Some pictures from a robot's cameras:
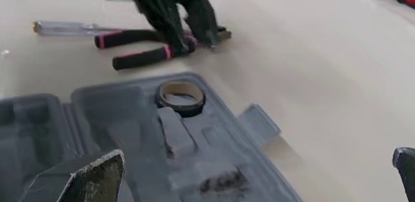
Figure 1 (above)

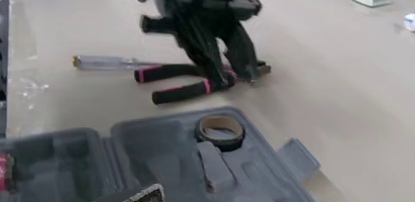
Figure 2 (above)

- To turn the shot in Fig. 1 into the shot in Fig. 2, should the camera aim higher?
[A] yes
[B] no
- [A]
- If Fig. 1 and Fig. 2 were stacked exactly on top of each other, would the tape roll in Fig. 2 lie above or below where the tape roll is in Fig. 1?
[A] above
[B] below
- [B]
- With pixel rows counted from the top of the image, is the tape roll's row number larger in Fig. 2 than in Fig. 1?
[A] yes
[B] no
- [A]
